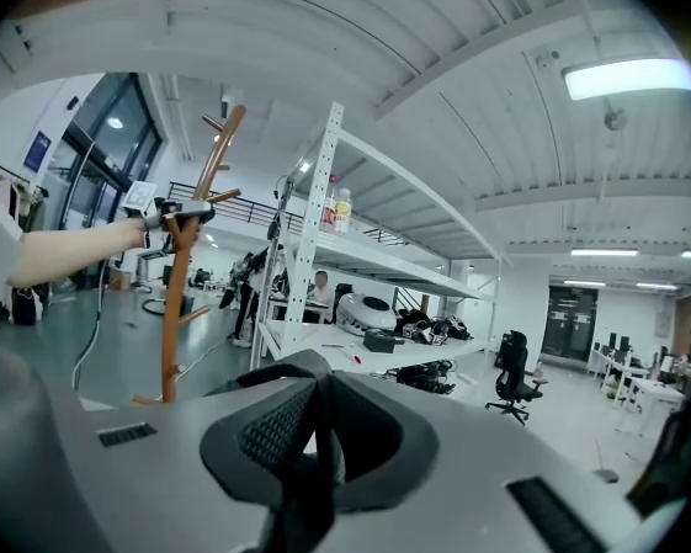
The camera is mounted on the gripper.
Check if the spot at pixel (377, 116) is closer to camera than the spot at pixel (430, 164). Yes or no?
Yes
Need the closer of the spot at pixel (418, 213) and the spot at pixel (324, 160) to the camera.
That would be the spot at pixel (324, 160).
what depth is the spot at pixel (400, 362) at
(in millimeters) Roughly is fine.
786mm, roughly.
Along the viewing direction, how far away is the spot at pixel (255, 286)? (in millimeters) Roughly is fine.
The depth is 2119mm.
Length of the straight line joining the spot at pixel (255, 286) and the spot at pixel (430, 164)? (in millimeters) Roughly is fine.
My estimate is 2607mm.
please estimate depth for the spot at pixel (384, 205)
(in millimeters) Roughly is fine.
I'd estimate 1153mm.
